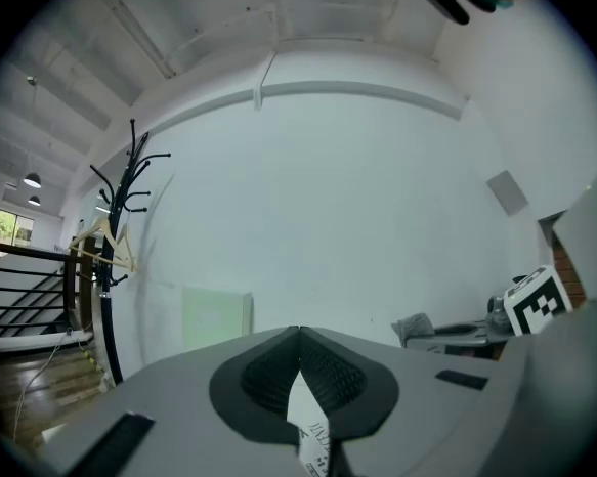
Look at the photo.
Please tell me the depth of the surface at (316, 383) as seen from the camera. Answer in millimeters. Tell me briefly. In camera coordinates, the surface at (316, 383) has a depth of 75 millimeters.
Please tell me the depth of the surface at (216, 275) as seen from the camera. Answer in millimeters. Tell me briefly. In camera coordinates, the surface at (216, 275) has a depth of 539 millimeters.
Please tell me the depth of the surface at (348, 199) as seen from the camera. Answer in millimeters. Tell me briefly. In camera coordinates, the surface at (348, 199) has a depth of 544 millimeters.
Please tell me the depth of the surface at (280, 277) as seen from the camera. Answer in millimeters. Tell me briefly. In camera coordinates, the surface at (280, 277) has a depth of 510 millimeters.
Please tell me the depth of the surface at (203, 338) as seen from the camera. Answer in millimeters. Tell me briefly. In camera coordinates, the surface at (203, 338) has a depth of 410 millimeters.
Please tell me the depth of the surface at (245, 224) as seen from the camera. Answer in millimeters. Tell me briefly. In camera coordinates, the surface at (245, 224) has a depth of 570 millimeters.
